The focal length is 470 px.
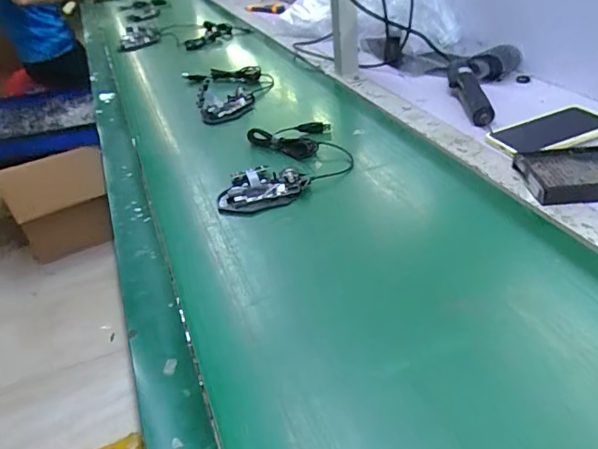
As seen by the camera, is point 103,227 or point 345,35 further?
point 103,227

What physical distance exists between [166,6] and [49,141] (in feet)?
1.929

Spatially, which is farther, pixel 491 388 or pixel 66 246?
pixel 66 246

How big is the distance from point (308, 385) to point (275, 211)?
0.243 m

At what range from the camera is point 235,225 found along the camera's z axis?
0.554m

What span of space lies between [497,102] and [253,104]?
40.6 cm

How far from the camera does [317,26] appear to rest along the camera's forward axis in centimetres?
112.9

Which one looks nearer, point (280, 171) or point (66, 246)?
point (280, 171)

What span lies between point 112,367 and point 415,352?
113.8 centimetres

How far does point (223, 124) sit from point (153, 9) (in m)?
0.887

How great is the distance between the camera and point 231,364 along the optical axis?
42.2 cm

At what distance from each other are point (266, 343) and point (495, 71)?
671mm

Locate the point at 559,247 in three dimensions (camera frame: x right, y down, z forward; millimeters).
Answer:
(265, 23, 476)

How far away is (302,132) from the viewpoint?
28.66 inches

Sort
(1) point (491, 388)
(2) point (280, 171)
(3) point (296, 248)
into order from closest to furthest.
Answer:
1. (1) point (491, 388)
2. (3) point (296, 248)
3. (2) point (280, 171)

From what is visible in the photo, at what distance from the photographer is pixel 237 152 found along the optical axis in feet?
2.691

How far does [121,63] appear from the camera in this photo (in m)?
1.244

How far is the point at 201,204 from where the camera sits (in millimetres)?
597

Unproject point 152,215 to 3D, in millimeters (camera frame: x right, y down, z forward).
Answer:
(-188, -12, 600)

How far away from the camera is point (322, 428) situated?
34.7 centimetres

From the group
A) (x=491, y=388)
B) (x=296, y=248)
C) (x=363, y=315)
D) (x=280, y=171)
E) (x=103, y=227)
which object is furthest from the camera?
(x=103, y=227)

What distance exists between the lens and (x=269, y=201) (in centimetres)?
58.3

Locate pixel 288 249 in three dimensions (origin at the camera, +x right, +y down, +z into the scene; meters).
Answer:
(-0.012, 0.027, 0.503)
